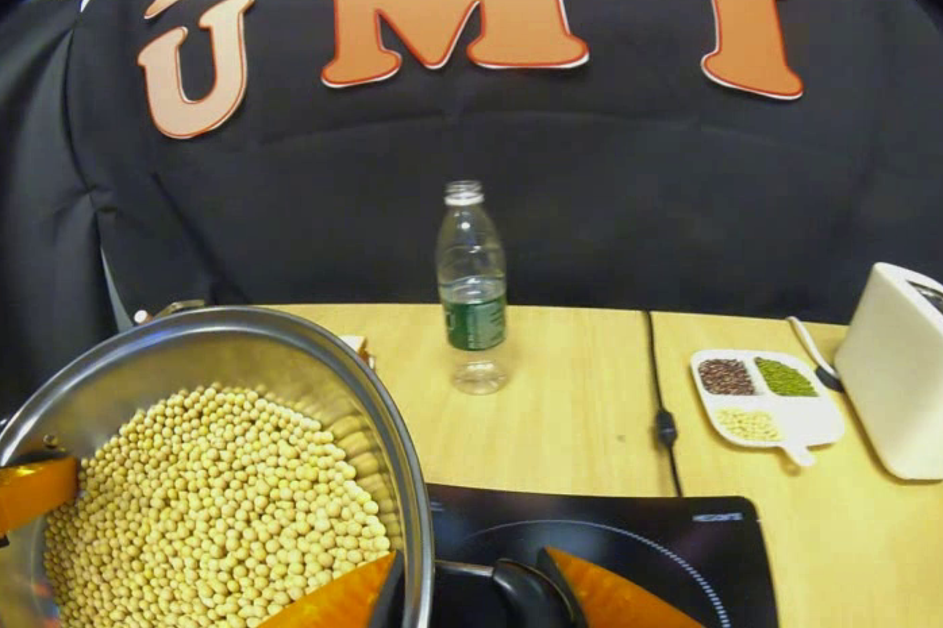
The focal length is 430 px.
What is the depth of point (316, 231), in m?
0.630
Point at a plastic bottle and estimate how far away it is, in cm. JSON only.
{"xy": [472, 251], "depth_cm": 35.6}
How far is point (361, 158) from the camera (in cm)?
53.3
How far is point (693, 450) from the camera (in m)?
0.334
